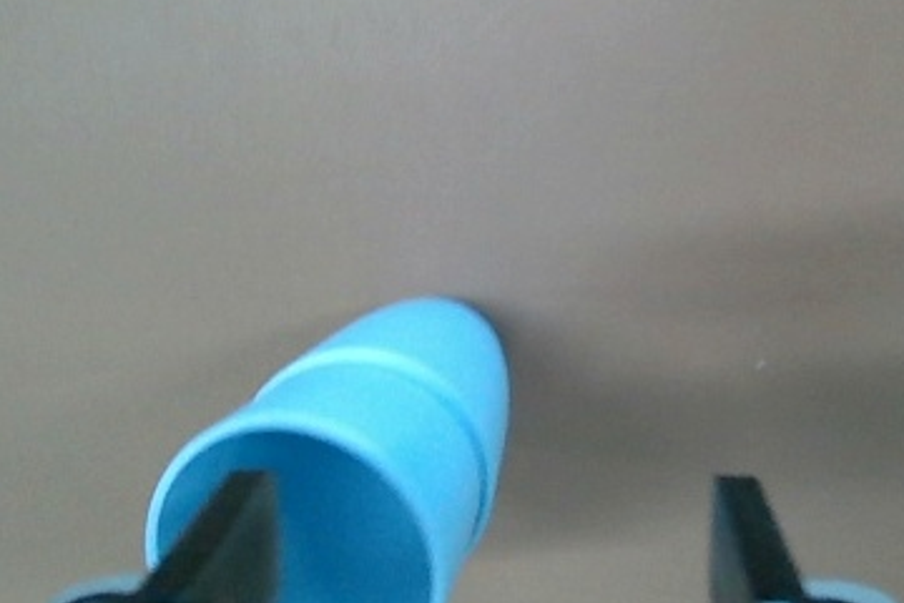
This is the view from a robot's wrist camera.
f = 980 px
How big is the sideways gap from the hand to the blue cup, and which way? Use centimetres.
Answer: 3.3 left
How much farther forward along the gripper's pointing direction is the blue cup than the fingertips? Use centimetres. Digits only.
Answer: 6.6
